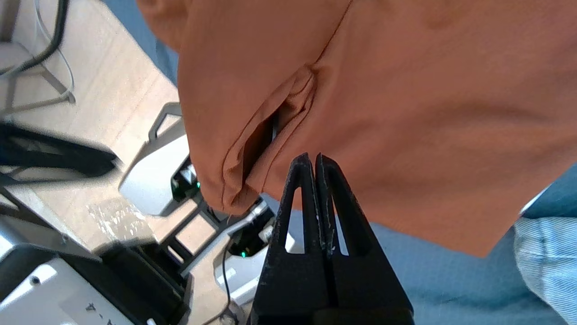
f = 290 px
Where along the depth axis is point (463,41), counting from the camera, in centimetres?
17.7
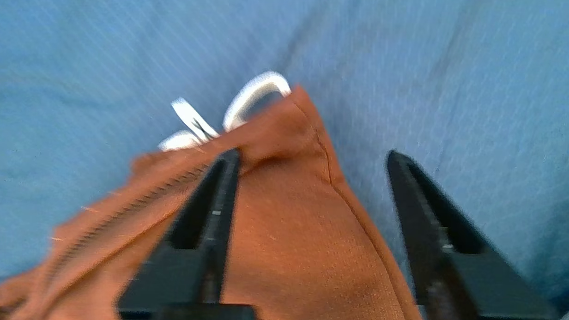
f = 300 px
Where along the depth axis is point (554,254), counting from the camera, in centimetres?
16.3
